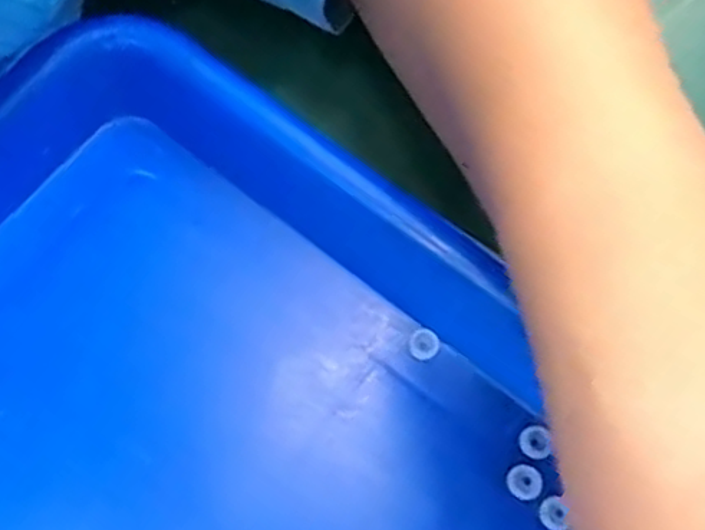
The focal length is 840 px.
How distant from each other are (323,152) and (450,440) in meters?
0.080

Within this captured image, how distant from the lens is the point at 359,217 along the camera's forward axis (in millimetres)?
219

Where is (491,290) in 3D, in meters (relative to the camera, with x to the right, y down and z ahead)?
(0.033, 0.006, 0.210)

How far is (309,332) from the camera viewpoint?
231 millimetres

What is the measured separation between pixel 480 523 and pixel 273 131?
0.361 feet

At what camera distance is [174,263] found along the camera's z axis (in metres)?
0.235

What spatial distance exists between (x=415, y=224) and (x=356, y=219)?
0.016m

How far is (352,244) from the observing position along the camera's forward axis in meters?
0.225

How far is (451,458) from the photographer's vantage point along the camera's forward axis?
22.2 centimetres

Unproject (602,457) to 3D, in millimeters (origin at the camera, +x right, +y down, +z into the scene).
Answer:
(38, 29, 138)

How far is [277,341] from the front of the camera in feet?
0.759

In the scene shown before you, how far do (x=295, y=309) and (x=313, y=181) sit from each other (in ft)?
0.119

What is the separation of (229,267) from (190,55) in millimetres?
60

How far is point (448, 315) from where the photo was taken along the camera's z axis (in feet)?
0.725

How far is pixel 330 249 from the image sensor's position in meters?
0.229

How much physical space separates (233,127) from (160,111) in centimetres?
2.3

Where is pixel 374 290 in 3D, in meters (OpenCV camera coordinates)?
(0.005, 0.006, 0.229)

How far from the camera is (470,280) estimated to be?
0.693 feet
